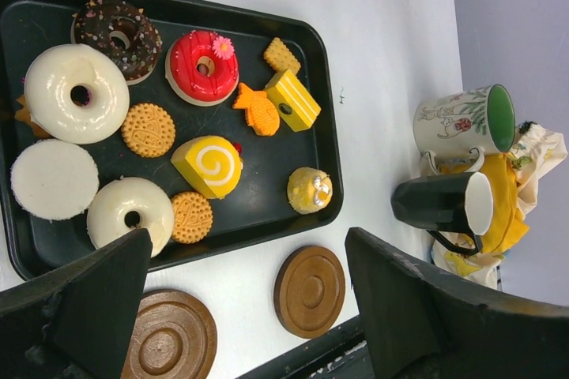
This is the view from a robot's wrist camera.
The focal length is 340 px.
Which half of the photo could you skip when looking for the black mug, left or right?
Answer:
left
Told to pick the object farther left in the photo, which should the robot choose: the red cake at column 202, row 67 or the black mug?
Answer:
the red cake
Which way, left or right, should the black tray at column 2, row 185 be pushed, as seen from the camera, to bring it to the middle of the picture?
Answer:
right
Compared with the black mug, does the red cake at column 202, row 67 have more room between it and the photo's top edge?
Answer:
no
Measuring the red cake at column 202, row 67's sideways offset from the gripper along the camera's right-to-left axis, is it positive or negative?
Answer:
positive
